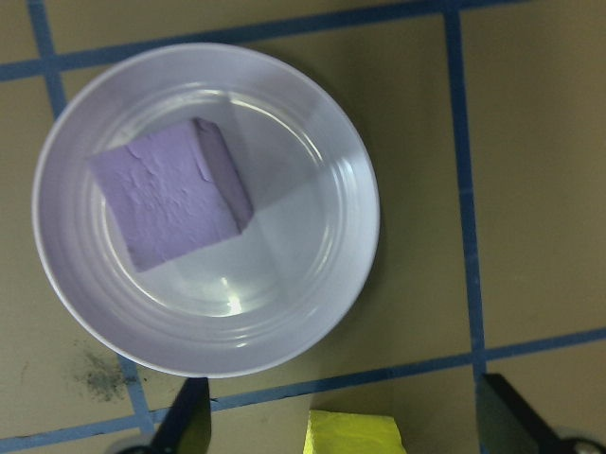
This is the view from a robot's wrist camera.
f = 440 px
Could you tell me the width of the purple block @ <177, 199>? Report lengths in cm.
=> 7.3
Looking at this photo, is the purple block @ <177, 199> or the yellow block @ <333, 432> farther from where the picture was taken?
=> yellow block
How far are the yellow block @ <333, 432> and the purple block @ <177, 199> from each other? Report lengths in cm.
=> 19.0
